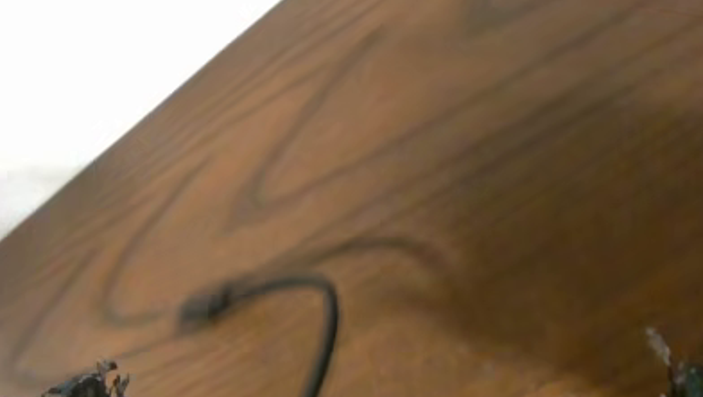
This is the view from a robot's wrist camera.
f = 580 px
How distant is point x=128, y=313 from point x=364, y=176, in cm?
15.1

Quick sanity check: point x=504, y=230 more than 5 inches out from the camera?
Yep.

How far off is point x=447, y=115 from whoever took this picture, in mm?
226

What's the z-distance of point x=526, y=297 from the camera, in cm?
18.4

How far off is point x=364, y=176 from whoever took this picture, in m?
0.240

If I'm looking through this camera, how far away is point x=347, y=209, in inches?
9.4

